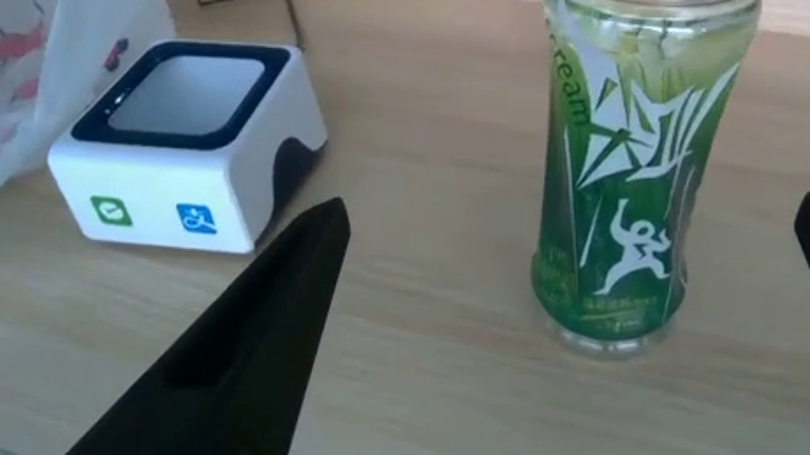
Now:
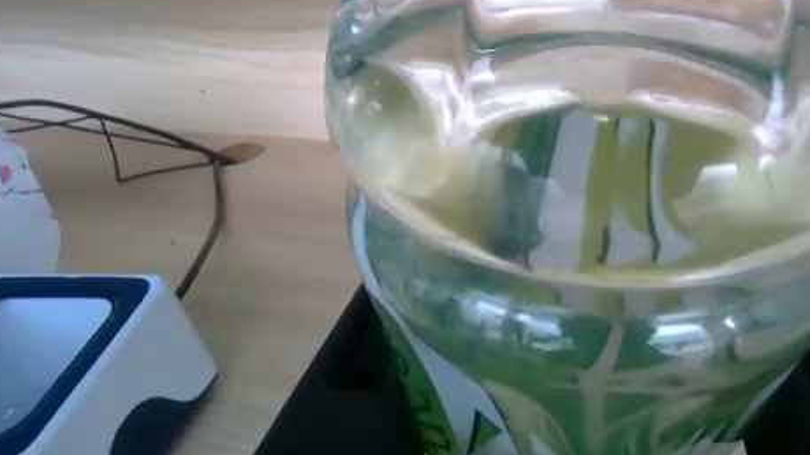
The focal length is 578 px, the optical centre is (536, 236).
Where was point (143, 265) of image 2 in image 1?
hidden
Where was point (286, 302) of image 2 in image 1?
[368, 100]
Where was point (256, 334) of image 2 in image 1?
[348, 119]
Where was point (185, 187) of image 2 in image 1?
[262, 14]
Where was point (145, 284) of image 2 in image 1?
[287, 53]
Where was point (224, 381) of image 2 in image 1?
[330, 147]
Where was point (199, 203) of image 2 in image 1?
[278, 27]
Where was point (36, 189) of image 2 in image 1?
out of view
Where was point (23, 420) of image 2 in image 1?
[226, 126]
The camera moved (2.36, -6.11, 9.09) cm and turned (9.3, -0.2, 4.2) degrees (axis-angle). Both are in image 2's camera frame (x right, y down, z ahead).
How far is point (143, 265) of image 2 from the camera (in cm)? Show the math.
Match in image 1: hidden, so can't triangulate
Estimated depth: about 39.5 cm
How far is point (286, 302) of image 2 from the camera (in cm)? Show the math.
Match in image 1: (368, 100)
Lens distortion: small
With the camera's turn undone = (368, 100) rotated by (-9.3, 0.2, -4.2) degrees = (368, 208)
Parallax in y = 208 - 302 = -94 px
Pixels from centre = 208 - 236 = -28 px
Depth = (focal length * move down - pixels from centre * move ahead) / parallax = (578 * (-6.11) - (-28) * 9.09) / (-94) = (-3531.58 - (-254.52)) / (-94) = -3277.06 / (-94) = 34.9 cm
